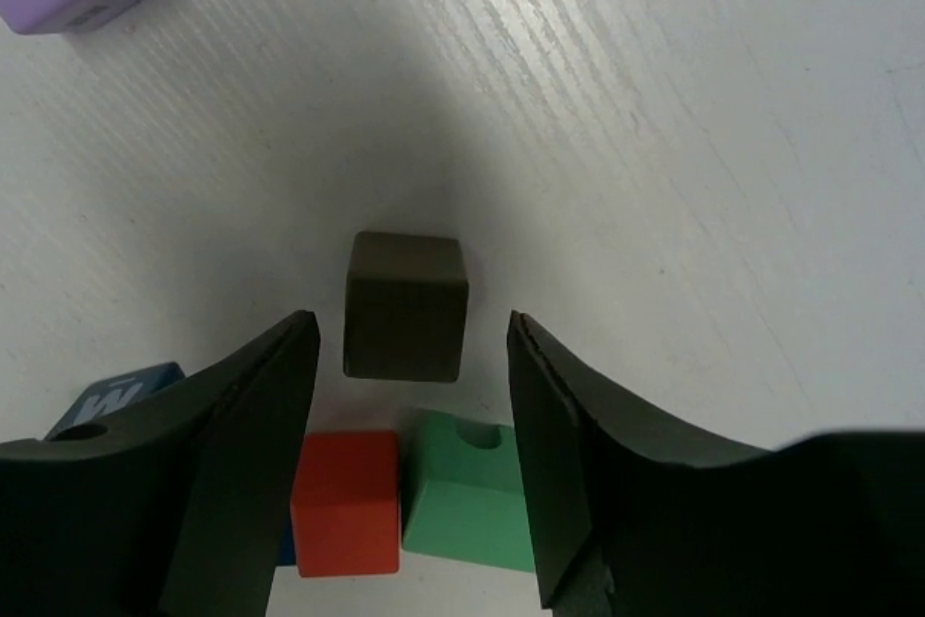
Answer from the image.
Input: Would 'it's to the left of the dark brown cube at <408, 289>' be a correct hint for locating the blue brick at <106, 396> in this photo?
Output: yes
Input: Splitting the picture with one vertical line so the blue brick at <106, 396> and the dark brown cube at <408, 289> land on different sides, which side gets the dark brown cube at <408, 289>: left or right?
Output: right
